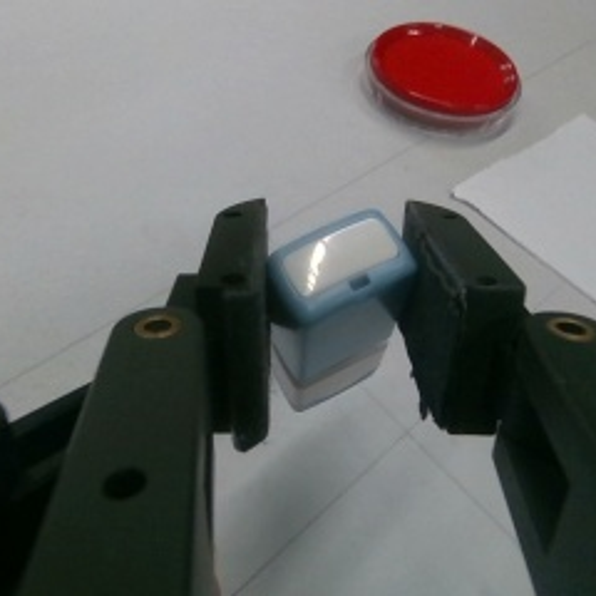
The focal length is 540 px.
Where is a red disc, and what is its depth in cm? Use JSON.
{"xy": [445, 70], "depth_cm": 27.0}
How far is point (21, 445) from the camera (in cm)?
7.0
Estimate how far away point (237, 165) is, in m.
0.233
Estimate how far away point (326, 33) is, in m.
0.302
